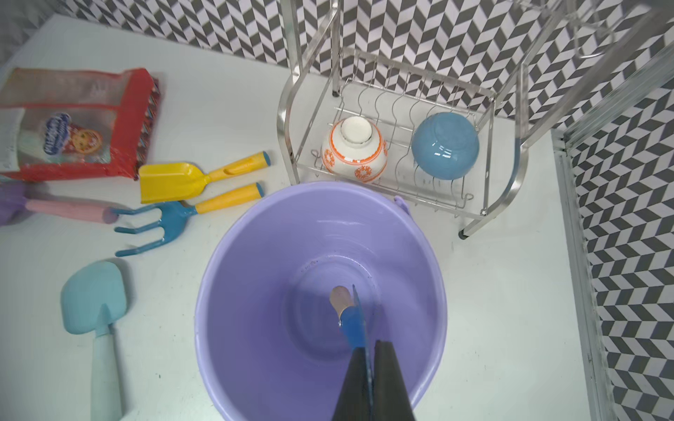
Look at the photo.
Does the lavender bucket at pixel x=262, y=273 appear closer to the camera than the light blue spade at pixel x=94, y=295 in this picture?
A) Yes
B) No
A)

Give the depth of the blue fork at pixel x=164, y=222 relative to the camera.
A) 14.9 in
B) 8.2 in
A)

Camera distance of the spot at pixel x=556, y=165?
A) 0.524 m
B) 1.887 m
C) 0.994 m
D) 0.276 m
A)

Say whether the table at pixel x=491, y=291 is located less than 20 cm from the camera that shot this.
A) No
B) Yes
A)

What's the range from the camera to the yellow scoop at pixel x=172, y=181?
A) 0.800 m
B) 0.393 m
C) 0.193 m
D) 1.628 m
B)

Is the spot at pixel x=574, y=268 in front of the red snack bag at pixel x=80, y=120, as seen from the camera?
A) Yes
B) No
B)

